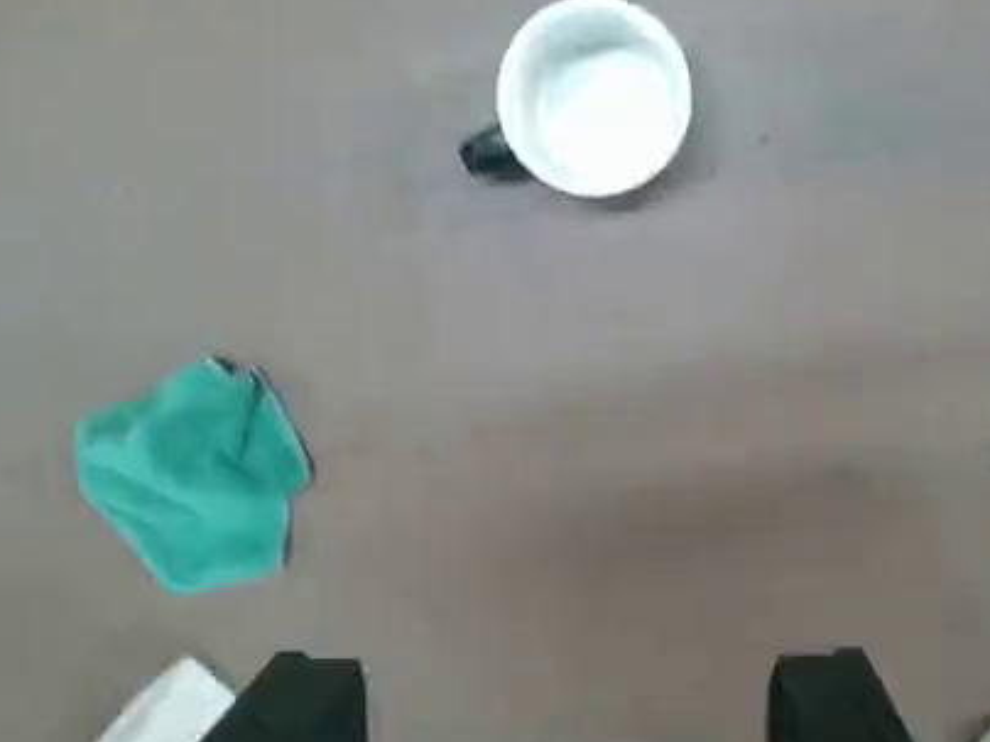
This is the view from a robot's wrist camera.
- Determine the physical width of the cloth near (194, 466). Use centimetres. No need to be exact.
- 12 centimetres
